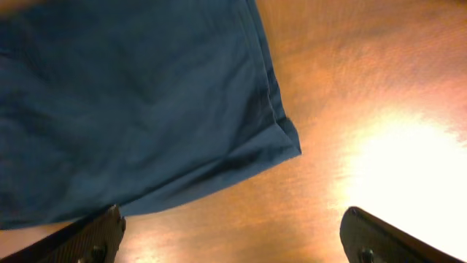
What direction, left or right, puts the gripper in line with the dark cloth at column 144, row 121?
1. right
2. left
2. left
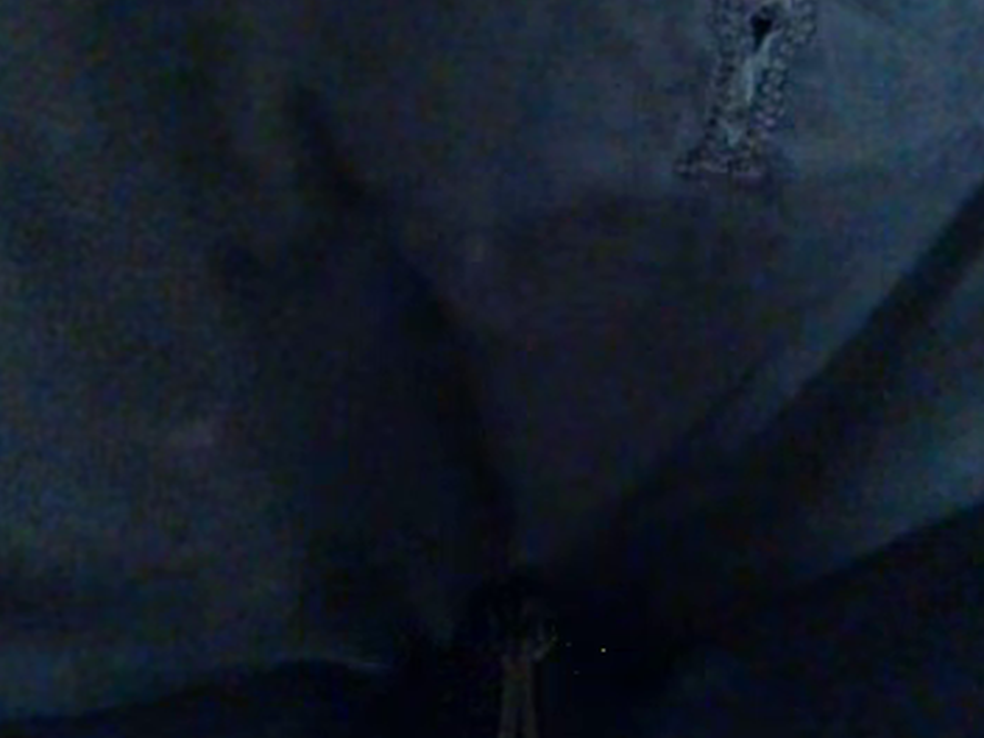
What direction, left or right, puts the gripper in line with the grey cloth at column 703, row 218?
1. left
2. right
2. right
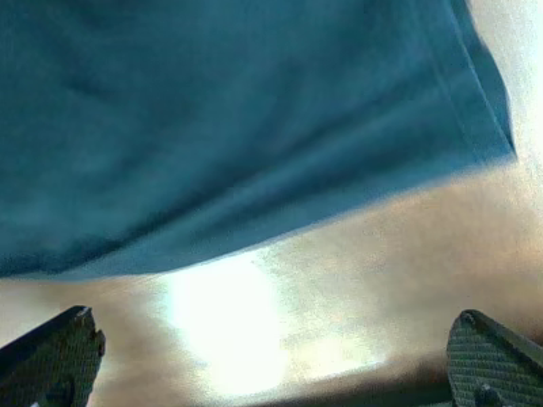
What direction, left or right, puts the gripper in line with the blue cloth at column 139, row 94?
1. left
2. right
1. left
